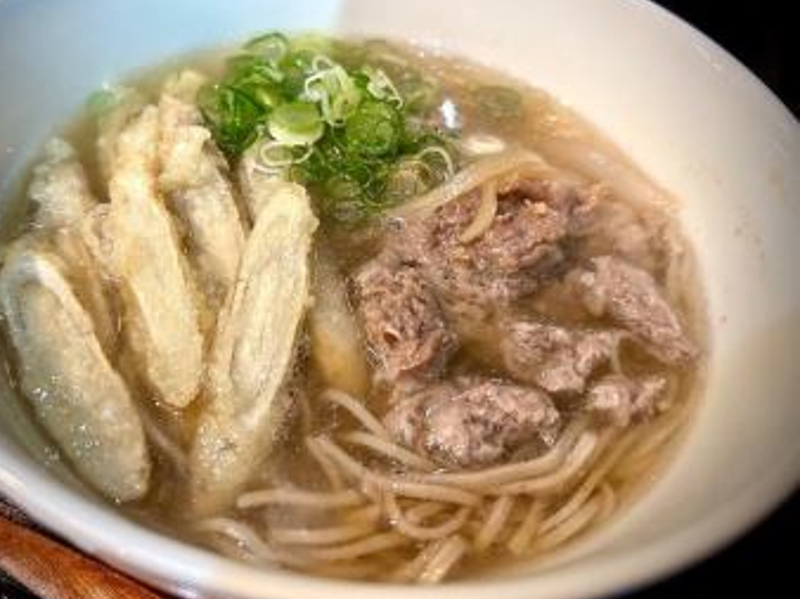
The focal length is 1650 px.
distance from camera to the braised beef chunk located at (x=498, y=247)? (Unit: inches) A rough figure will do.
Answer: 15 inches.
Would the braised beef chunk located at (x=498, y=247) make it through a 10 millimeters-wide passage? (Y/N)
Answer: N.
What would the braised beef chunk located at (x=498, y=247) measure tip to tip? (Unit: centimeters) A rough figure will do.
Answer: 4 centimeters.
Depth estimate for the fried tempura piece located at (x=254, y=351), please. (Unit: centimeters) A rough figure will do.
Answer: 35 centimeters.
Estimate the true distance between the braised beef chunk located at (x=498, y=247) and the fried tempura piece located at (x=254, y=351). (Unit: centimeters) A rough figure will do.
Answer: 7 centimeters.
